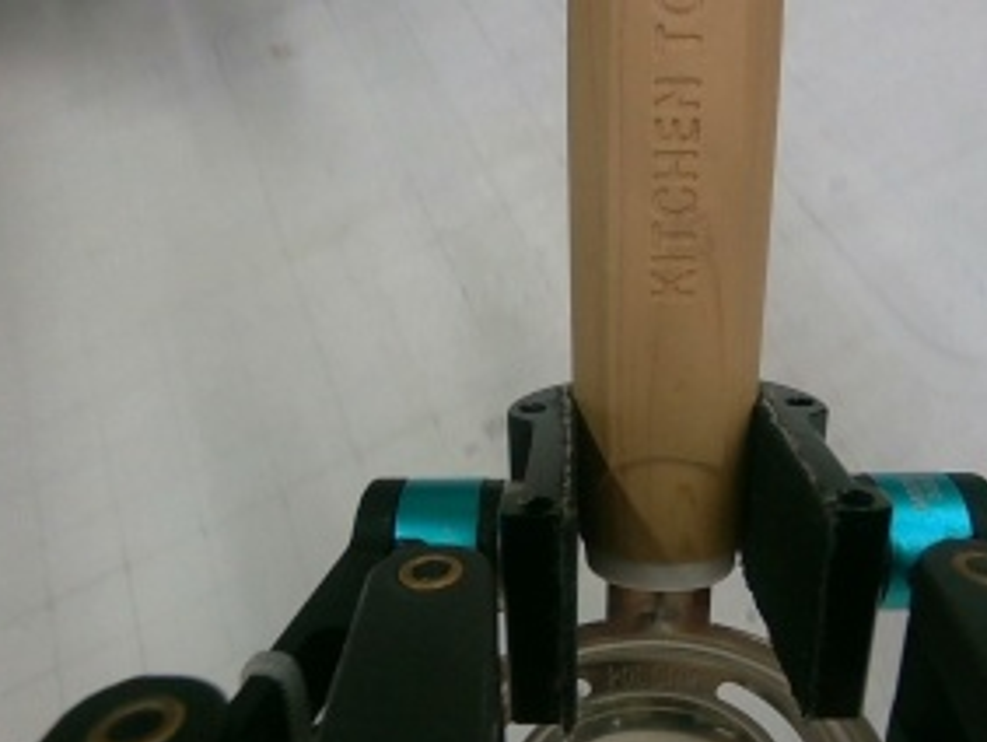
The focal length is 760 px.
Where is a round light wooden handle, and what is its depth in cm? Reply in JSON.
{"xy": [680, 264], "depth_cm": 8.8}
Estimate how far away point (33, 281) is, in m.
0.261
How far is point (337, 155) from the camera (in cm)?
26.4
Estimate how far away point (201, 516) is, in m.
0.215
